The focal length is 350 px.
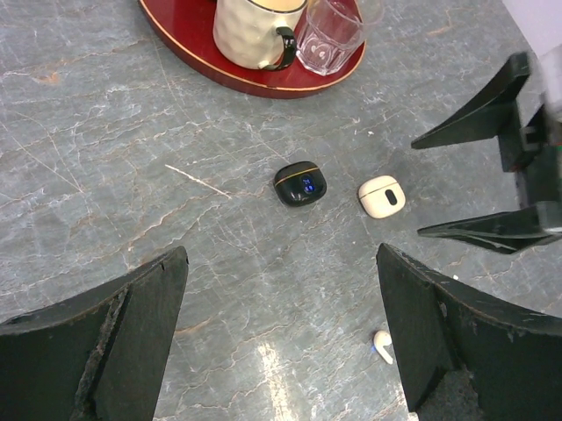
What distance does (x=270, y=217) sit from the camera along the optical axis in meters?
0.344

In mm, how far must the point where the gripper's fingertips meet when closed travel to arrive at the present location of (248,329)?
172

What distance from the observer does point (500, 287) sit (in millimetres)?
417

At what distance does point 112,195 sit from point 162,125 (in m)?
0.087

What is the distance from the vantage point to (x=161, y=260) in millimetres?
126

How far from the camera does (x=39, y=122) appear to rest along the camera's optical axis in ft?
0.983

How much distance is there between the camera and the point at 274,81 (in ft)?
1.337

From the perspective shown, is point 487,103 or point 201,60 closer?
point 487,103

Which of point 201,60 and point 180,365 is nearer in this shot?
point 180,365

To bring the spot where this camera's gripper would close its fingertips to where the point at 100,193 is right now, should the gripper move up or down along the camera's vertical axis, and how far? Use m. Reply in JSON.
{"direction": "up", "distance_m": 0.035}

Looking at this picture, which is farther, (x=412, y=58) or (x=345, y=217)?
(x=412, y=58)

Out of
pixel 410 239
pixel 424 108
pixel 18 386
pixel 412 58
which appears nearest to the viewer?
pixel 18 386

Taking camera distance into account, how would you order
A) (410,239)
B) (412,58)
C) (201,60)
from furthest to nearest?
(412,58)
(410,239)
(201,60)

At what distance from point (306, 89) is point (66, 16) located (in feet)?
0.848

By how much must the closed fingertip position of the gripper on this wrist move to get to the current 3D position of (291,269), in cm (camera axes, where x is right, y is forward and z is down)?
(0.6, 18.1, 3.7)

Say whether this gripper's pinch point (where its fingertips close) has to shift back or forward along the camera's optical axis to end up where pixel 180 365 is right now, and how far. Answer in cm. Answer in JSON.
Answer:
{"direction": "forward", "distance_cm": 11.9}

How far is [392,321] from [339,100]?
1.192ft

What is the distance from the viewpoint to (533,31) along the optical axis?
0.716 meters

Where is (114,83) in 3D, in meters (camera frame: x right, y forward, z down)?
(-0.171, 0.339, -0.127)

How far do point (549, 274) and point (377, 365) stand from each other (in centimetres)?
30.4

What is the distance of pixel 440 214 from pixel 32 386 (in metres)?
0.439

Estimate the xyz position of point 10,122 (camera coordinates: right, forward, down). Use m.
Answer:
(-0.236, 0.291, -0.077)

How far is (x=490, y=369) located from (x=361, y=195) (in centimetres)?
31.8

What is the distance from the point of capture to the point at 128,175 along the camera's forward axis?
310 mm

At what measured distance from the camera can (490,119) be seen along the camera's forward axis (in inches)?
11.70

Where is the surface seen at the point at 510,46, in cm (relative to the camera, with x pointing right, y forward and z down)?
(44.1, 66.7, -32.6)

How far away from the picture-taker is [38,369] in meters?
0.060
